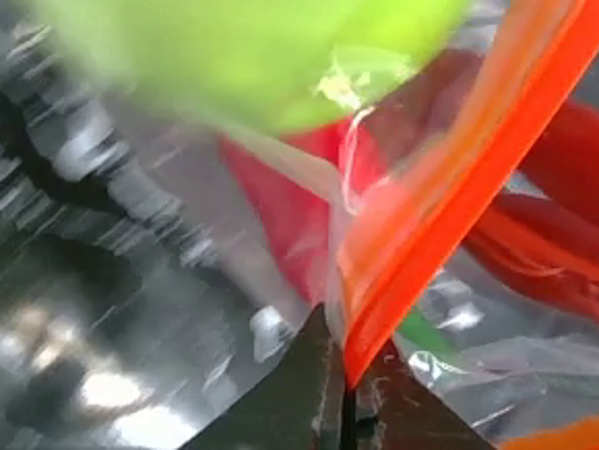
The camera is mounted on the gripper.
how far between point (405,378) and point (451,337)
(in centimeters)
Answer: 27
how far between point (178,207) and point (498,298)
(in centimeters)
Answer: 16
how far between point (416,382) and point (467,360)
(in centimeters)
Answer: 28
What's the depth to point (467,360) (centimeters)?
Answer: 37
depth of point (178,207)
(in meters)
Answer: 0.33
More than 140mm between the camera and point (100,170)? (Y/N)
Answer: Y.
